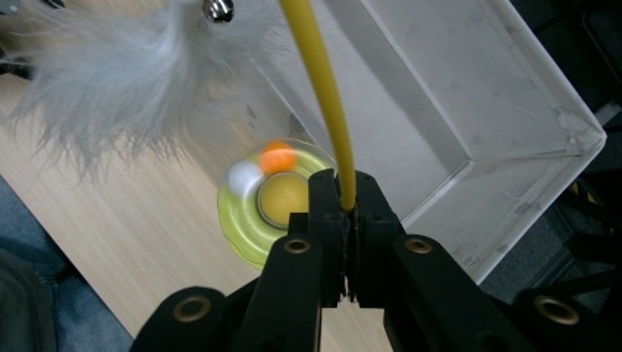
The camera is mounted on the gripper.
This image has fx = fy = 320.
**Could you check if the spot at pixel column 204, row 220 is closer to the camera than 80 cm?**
yep

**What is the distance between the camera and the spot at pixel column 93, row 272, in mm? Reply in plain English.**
Looking through the camera, the spot at pixel column 93, row 272 is about 392 mm away.

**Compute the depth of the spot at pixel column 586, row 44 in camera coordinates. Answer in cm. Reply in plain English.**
The spot at pixel column 586, row 44 sits 97.6 cm from the camera.

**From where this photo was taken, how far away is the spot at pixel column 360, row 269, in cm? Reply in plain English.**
The spot at pixel column 360, row 269 is at a depth of 8.1 cm.

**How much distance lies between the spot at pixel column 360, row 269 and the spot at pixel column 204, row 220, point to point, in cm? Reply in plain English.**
The spot at pixel column 204, row 220 lies at a distance from the spot at pixel column 360, row 269 of about 38.1 cm.

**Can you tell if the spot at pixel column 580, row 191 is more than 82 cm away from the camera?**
yep

